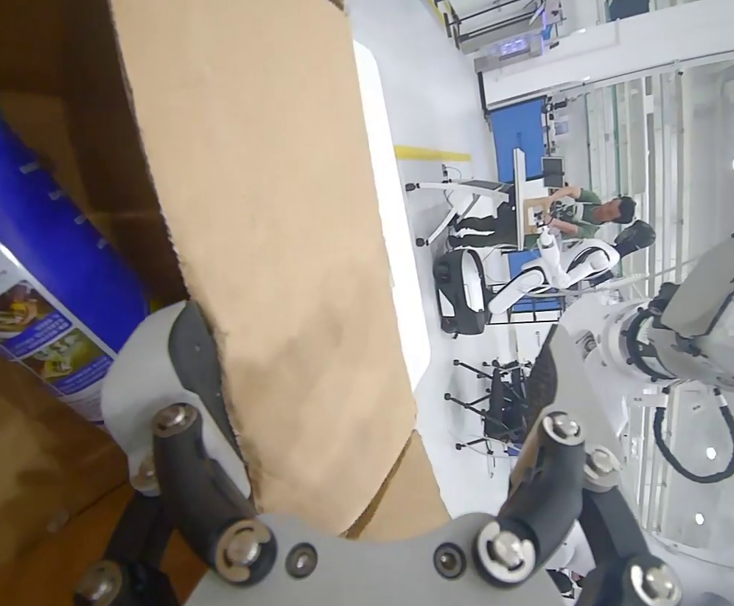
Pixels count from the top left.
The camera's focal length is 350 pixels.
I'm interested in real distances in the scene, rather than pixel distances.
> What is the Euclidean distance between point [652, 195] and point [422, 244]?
4.64 m.
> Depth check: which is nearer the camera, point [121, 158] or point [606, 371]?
Point [121, 158].
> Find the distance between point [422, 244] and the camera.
2.55 m.
